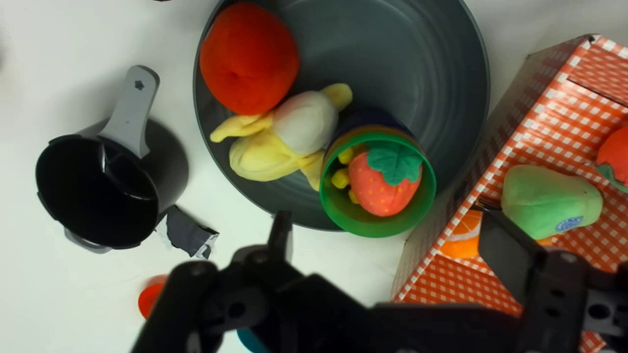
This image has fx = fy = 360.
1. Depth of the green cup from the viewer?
25.3cm
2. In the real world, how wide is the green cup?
8.6cm
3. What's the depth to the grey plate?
31.0cm
